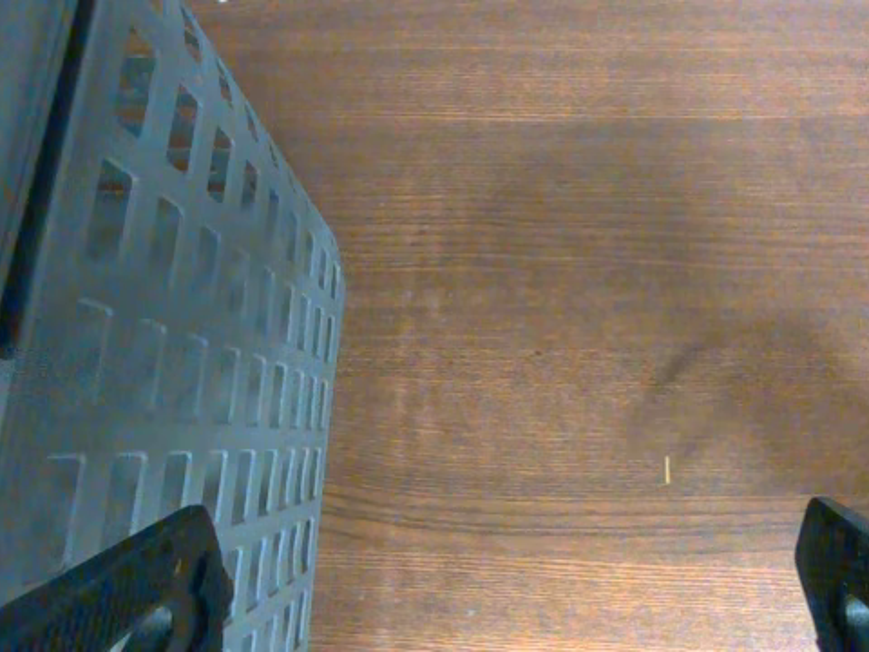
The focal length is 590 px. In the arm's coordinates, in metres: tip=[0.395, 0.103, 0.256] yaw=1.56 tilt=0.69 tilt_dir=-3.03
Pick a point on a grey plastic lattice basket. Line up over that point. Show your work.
Grey plastic lattice basket: at (171, 399)
Spot straight below the gripper: (556, 484)
Offset right in the picture ≈ -0.108 m
Offset up in the picture ≈ 0.030 m
Picture right, in the arm's axes = (cos(yaw), sin(yaw)) = (cos(1.56), sin(1.56)) = (0.011, 1.000)
Picture up, in the arm's axes = (-sin(yaw), cos(yaw)) = (-1.000, 0.011)
Move = offset right * picture right + offset up * picture up = -0.108 * (0.011, 1.000) + 0.030 * (-1.000, 0.011) = (-0.031, -0.108) m
Goal = tip + move = (0.395, 0.103) + (-0.031, -0.108) = (0.364, -0.005) m
Distance to move = sqrt((-0.031)^2 + (-0.108)^2) = 0.112 m
Lined up already (within 0.02 m)? 0.112 >= 0.02, so no
